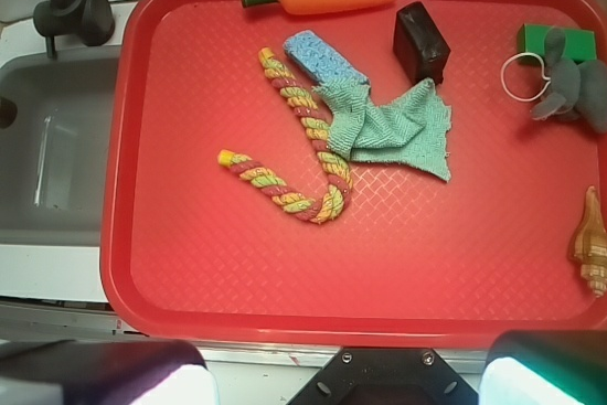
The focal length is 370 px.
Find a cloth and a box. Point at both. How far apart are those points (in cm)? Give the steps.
Cloth: at (392, 129), depth ≈ 29.3 cm
Box: at (421, 41), depth ≈ 28.0 cm
Gap in the image plane ≈ 7.0 cm
Depth gap = 29.3 - 28.0 = 1.3 cm
Distance = sqrt(gap in the image plane^2 + depth gap^2) = sqrt(7.0^2 + 1.3^2) = 7.1 cm
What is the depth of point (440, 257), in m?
0.301
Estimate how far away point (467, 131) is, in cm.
30.9
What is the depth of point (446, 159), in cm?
30.7
